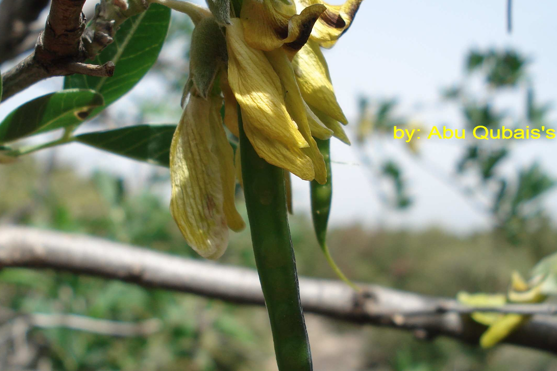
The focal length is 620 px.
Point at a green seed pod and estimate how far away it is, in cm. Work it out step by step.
Pixel: (323, 211)
Endpoints: (317, 139), (350, 287)
Size in the image = sqrt((350 - 317)^2 + (287 - 139)^2) = 152 px
Actual size ≈ 1.9 cm
Distance from the camera = focal length * actual size / size in the image = 620 * 1.9 / 152 = 7.8 cm
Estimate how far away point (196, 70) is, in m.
0.072
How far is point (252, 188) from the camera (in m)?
0.070
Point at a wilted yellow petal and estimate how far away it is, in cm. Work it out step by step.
Pixel: (197, 182)
Endpoints: (190, 97), (205, 257)
Size in the image = sqrt((205 - 190)^2 + (257 - 97)^2) = 161 px
Actual size ≈ 1.9 cm
Distance from the camera = focal length * actual size / size in the image = 620 * 1.9 / 161 = 7.3 cm
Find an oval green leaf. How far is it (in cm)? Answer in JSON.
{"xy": [128, 54], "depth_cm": 9.4}
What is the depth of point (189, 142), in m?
0.074
